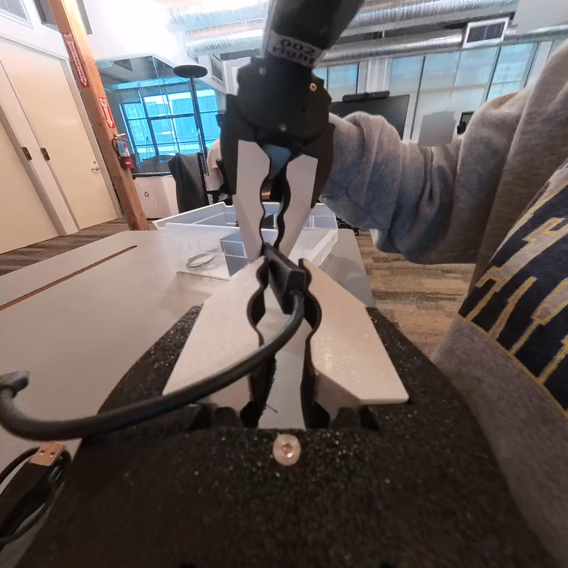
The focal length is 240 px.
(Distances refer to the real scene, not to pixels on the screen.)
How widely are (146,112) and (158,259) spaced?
6232 millimetres

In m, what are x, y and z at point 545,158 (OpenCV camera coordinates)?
(0.236, -0.113, 0.216)

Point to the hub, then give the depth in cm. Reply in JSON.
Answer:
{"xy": [285, 276], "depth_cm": 11.5}

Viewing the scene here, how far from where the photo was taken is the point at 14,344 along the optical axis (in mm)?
302

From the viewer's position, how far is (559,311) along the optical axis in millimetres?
156

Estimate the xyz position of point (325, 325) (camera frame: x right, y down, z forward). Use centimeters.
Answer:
(1.5, 1.5, 8.6)

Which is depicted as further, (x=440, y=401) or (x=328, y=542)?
(x=440, y=401)

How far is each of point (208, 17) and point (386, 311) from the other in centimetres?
509.7

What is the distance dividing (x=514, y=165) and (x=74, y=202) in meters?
5.192

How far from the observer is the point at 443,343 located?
26.6 cm

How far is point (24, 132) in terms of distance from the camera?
315.0cm

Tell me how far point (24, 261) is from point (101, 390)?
3770mm

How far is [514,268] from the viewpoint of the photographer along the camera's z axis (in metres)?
0.194

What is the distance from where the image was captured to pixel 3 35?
114.28 inches

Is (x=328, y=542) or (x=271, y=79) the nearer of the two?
(x=328, y=542)

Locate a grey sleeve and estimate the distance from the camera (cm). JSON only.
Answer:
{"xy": [399, 190], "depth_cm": 30.0}

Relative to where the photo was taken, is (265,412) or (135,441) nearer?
(135,441)

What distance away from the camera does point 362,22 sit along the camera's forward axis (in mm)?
3766

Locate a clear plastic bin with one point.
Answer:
(196, 227)

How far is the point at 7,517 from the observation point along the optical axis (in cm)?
12.8
